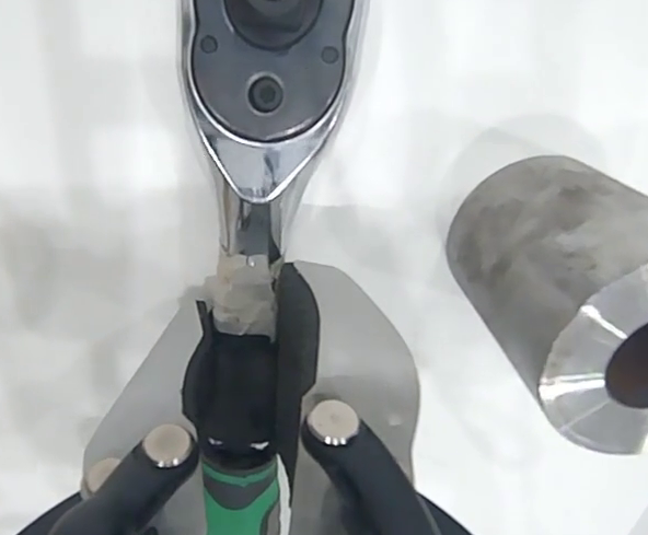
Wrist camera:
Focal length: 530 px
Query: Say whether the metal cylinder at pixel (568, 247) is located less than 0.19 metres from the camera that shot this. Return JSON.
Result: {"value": true}
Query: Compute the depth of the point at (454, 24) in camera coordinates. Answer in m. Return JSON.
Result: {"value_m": 0.107}
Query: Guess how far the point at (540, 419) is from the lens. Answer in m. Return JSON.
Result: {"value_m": 0.161}
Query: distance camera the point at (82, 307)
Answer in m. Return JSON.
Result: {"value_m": 0.131}
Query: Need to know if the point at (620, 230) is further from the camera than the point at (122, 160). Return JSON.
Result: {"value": false}
